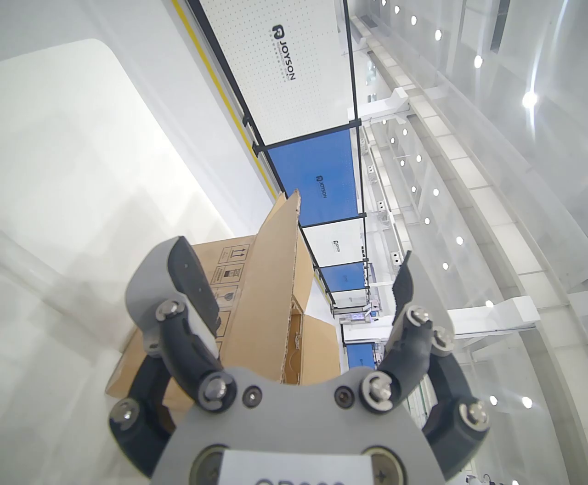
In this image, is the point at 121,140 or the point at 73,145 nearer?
the point at 73,145

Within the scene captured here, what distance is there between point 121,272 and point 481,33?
7.183 m

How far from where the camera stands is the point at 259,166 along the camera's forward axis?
251.8cm

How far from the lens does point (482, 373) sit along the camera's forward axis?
5173 millimetres

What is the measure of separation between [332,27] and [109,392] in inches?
92.86

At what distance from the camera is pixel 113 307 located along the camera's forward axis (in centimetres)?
27.7

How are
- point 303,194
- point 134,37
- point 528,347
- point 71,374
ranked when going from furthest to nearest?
point 528,347, point 303,194, point 134,37, point 71,374

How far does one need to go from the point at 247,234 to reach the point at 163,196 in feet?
5.380

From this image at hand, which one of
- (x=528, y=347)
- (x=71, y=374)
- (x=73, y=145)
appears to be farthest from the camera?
(x=528, y=347)

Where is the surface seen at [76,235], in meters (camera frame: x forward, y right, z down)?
(0.249, -0.268, -0.009)

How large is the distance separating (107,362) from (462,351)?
769.9 cm

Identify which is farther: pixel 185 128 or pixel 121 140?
pixel 185 128

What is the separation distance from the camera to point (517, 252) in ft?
14.950

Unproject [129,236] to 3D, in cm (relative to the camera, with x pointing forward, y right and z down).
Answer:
(31.5, -25.2, -0.9)

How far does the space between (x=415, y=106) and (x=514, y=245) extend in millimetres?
4489

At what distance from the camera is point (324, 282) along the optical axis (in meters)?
5.041

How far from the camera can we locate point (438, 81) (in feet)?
19.253

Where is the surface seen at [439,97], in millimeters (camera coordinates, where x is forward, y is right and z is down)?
(5951, 3928, -4108)

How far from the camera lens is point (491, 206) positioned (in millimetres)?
4962

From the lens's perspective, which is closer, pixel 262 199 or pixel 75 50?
pixel 75 50

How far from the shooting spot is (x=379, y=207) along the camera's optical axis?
713.2 cm

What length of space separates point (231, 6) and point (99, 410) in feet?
7.693

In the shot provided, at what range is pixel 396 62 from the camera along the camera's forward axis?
6.956m
